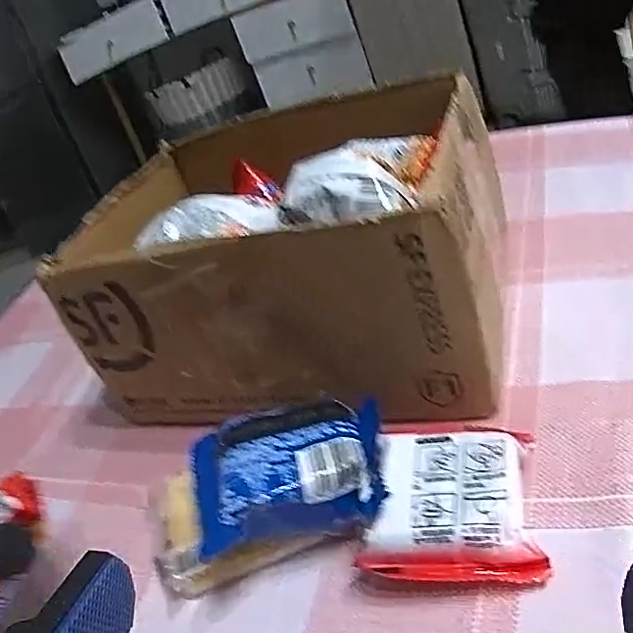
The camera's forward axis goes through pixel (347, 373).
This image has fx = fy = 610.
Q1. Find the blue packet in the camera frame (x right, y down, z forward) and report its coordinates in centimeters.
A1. (-2.7, 2.7, 20.4)

